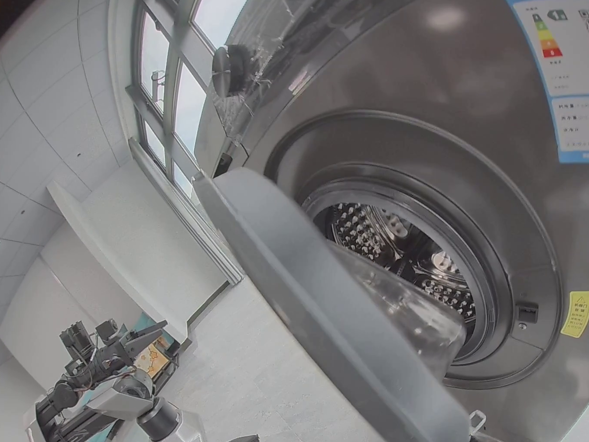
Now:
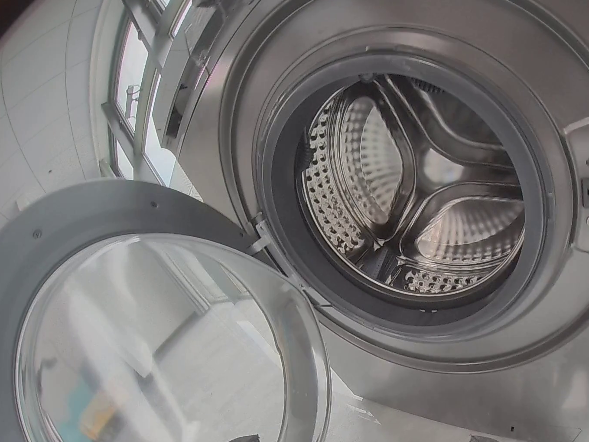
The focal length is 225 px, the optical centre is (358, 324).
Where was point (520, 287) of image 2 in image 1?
[473, 348]
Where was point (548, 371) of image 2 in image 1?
[498, 398]
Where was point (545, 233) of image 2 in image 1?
[488, 326]
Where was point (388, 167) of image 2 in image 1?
hidden
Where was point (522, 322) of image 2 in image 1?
[478, 366]
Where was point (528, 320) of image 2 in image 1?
[481, 366]
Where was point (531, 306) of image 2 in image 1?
[482, 359]
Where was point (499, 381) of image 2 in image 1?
[467, 395]
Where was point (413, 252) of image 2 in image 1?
[427, 267]
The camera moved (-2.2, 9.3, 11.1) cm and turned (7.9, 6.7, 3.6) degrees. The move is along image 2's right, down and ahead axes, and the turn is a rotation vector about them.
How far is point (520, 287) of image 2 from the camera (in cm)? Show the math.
Same point in image 1: (473, 348)
Lens distortion: too large to triangulate
Depth by eye: about 16.9 cm
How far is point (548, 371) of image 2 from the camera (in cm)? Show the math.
Same point in image 1: (498, 398)
Lens distortion: too large to triangulate
Depth by eye: about 20.5 cm
